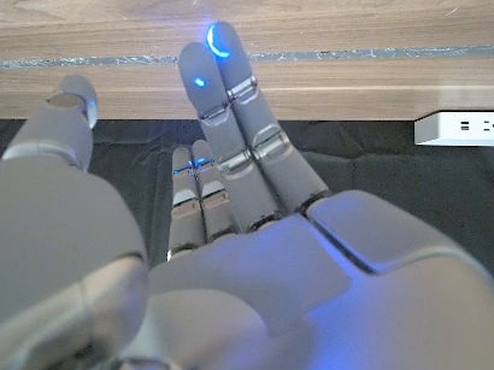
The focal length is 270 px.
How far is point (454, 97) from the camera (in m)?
0.397
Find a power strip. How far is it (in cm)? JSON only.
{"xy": [447, 129], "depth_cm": 45.5}
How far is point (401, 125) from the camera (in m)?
0.528
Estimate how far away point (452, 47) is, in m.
0.270
